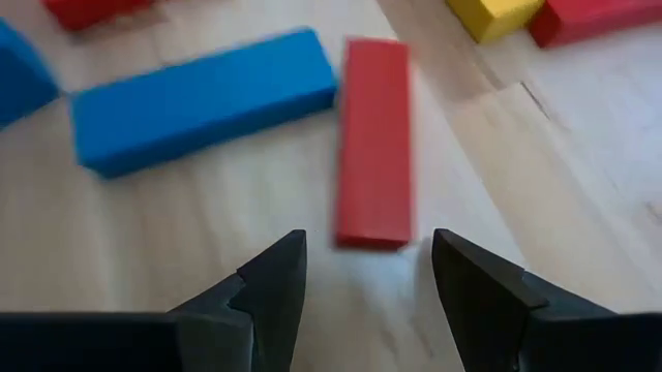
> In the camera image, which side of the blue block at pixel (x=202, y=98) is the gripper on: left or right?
right
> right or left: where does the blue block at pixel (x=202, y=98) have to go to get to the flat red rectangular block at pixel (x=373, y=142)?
right
